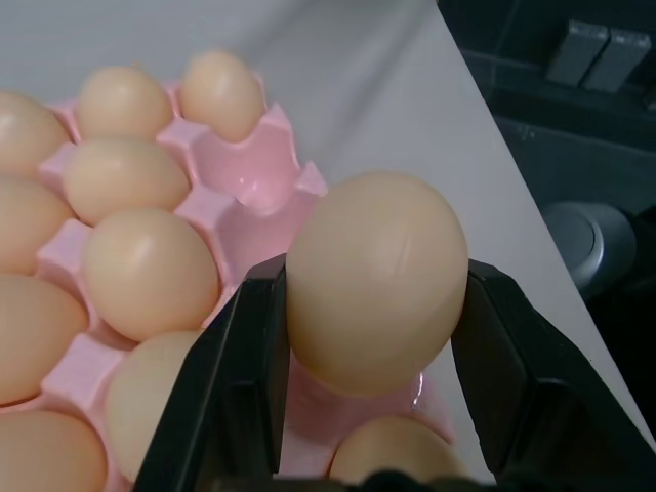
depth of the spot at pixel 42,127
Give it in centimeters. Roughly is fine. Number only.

17

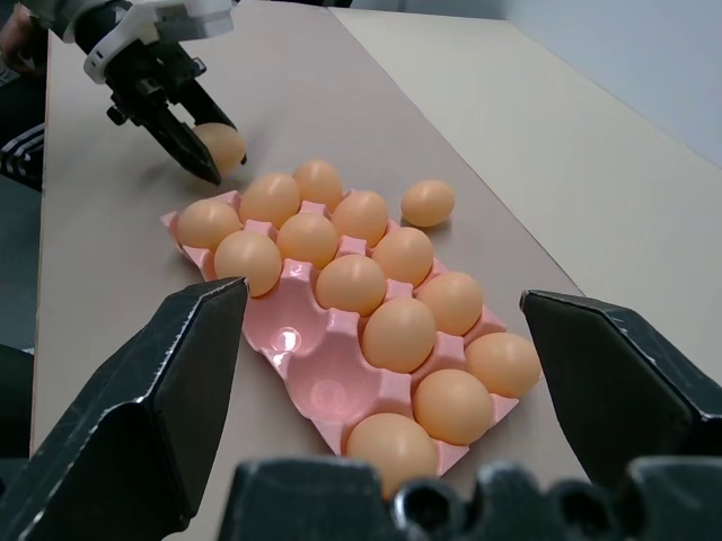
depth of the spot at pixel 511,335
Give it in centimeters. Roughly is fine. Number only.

25

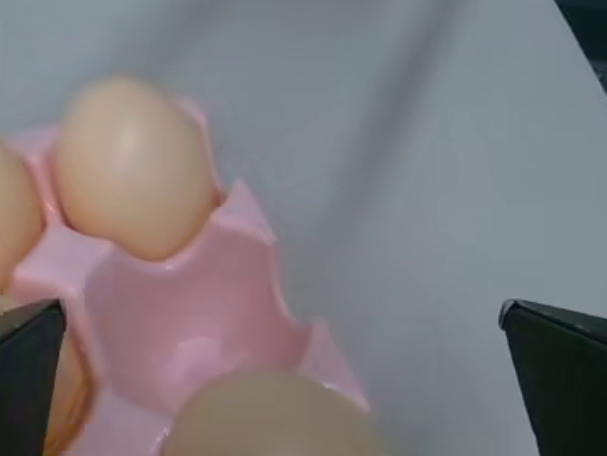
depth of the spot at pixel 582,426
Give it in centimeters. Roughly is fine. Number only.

9

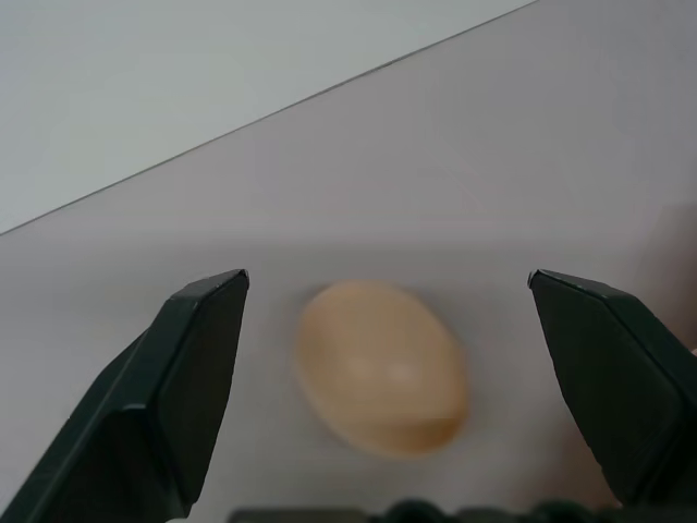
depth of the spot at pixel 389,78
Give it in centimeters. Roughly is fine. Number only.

19

